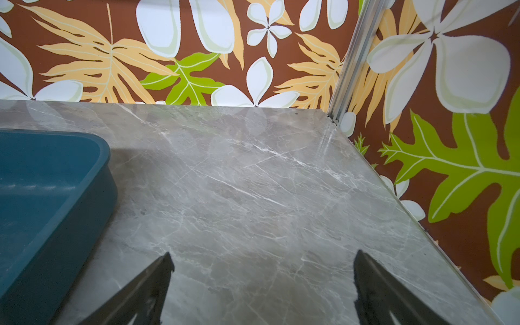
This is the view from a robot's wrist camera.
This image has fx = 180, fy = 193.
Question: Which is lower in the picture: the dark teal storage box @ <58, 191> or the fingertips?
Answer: The fingertips are lower in the picture.

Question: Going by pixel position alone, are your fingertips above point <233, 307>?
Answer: Yes.

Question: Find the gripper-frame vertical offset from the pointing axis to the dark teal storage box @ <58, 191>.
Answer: Move 38 mm down.

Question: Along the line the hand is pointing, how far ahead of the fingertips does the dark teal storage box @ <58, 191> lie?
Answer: Something like 116 mm.

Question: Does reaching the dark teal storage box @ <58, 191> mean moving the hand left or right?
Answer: I'd say left.

